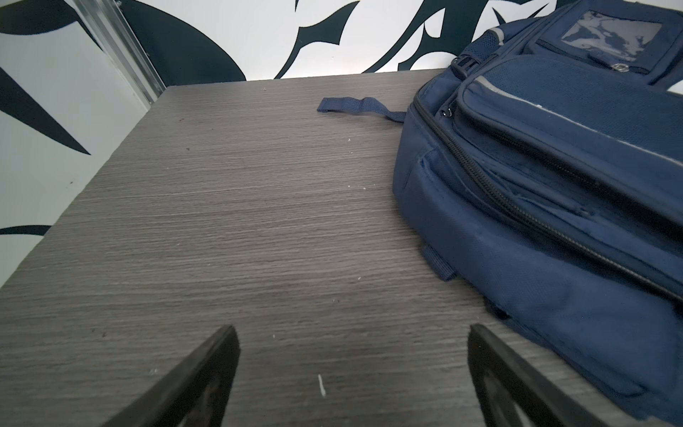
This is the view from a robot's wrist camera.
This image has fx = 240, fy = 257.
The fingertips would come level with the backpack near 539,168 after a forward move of 8.9 cm.
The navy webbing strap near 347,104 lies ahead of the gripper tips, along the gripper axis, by 27.8 cm.
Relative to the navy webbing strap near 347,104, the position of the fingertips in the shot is lower.
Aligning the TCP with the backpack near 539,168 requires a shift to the right.
